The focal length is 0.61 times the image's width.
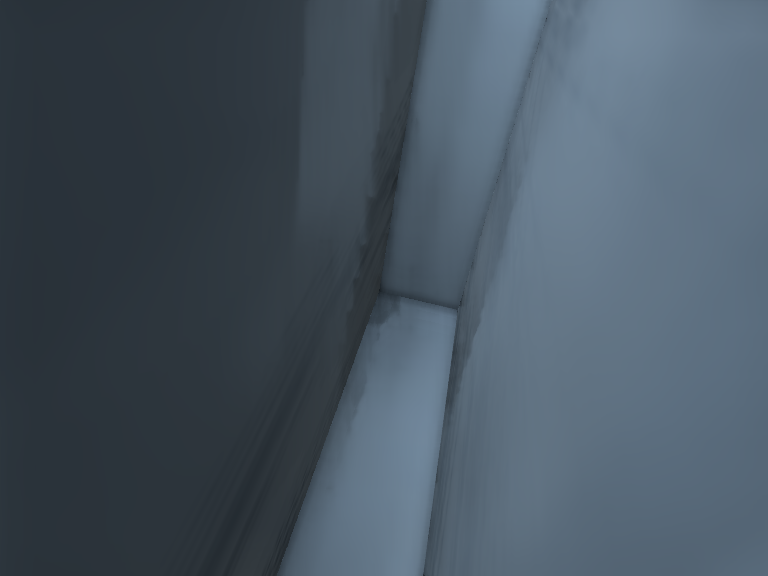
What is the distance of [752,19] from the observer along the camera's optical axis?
13.8cm

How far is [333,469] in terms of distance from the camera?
633 mm

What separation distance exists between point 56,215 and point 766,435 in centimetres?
16.0

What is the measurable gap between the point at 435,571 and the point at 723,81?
0.47m

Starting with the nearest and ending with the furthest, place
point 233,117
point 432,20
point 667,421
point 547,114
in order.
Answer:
point 667,421 < point 233,117 < point 547,114 < point 432,20

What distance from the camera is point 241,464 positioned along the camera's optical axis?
296 mm

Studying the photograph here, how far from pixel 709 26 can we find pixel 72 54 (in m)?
0.19

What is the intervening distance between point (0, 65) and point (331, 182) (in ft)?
0.89

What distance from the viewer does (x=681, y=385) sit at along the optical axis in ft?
0.43

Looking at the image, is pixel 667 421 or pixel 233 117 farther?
pixel 233 117

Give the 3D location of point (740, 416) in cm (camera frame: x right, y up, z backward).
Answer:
(7.9, -2.8, -10.5)

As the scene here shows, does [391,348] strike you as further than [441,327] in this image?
No

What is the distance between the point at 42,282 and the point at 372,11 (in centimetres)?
33.0

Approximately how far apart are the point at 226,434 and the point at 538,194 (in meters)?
0.30

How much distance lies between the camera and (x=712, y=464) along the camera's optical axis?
110 millimetres

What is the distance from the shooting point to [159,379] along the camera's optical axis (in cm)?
17.2

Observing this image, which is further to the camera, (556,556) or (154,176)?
(556,556)

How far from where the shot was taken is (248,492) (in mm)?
327

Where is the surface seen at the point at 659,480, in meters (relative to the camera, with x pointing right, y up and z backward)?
(0.075, -0.053, -0.130)

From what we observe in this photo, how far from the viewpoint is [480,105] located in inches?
27.69

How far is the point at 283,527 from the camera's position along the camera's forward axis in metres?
0.50

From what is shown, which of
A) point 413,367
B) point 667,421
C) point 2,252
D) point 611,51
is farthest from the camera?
point 413,367

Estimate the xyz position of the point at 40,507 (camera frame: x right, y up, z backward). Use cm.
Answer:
(-9.1, -5.8, -12.6)
